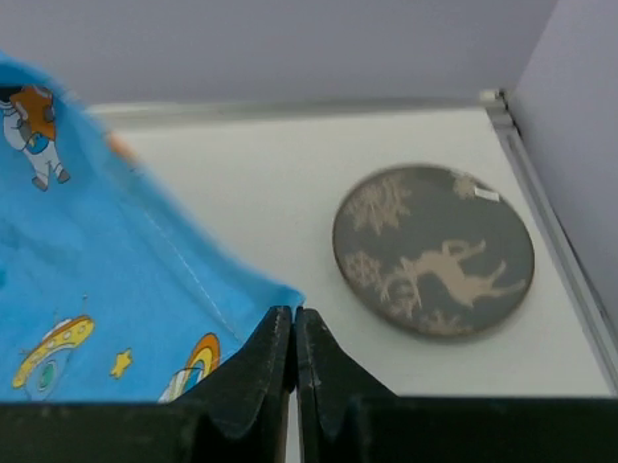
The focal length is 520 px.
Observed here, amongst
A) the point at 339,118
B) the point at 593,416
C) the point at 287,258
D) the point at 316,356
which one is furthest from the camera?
the point at 339,118

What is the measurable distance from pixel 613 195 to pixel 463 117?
0.700ft

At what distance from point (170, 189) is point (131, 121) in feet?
0.43

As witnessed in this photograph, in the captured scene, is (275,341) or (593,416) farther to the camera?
(275,341)

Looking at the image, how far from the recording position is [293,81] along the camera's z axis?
0.68 metres

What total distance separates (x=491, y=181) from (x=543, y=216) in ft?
0.23

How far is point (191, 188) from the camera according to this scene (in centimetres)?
60.5

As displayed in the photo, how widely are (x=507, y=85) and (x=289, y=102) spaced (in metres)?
0.30

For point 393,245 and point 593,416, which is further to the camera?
point 393,245

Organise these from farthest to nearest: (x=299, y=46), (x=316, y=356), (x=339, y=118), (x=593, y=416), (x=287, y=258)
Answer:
(x=339, y=118) → (x=299, y=46) → (x=287, y=258) → (x=316, y=356) → (x=593, y=416)

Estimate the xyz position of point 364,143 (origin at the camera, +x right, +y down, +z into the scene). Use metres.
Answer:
(0.069, -0.110, 0.661)

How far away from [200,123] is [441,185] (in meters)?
0.31

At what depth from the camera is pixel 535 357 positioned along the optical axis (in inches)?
20.07

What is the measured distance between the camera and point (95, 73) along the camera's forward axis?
62.2 centimetres

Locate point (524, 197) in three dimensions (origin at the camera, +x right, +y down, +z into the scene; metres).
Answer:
(0.258, -0.040, 0.631)

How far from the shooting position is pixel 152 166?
2.040 ft

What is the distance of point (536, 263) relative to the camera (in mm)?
574

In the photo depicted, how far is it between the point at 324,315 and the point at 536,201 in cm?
30.6

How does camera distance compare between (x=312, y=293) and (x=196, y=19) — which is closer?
(x=312, y=293)

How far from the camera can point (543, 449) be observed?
3.2 centimetres

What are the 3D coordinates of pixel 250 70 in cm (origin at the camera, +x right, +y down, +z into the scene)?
(-7.3, -20.0, 65.3)

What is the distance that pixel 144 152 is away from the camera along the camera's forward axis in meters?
0.63

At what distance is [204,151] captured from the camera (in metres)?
0.64
